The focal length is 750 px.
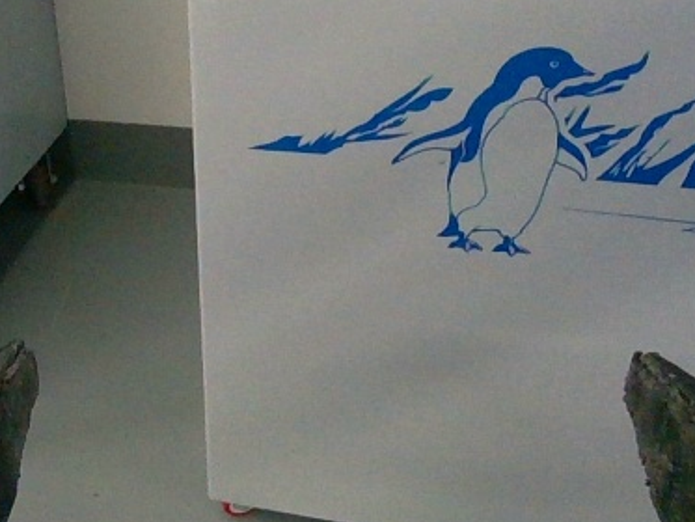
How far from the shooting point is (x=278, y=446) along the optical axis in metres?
0.590

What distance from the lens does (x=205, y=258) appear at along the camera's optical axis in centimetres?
48.8

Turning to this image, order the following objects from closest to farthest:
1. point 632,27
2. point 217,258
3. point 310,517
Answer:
point 632,27 < point 217,258 < point 310,517

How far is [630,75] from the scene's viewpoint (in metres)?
0.385

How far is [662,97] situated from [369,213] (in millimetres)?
166

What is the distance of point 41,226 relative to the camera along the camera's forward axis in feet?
3.091

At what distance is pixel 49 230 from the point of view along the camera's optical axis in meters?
0.940

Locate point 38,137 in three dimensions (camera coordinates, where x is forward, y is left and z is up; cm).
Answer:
(97.6, 42.5, 17.0)

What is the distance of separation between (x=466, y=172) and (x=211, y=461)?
13.28 inches

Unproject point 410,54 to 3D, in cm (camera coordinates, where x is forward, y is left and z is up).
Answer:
(39.1, -3.3, 10.8)

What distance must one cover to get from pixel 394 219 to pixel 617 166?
0.411 ft

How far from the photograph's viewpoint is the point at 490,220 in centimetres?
44.6

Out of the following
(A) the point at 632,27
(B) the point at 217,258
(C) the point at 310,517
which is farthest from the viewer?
(C) the point at 310,517

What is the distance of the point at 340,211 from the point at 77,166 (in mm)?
753

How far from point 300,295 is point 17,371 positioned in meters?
0.403

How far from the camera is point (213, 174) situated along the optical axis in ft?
1.468

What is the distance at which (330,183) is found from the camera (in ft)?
1.454

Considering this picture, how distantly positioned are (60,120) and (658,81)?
0.886 metres

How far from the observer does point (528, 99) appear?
39.8 centimetres

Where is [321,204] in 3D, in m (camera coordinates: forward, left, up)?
(0.451, 0.016, 0.035)

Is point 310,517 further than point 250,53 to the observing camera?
Yes

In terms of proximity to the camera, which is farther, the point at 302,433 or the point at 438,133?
the point at 302,433

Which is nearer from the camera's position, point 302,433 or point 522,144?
point 522,144
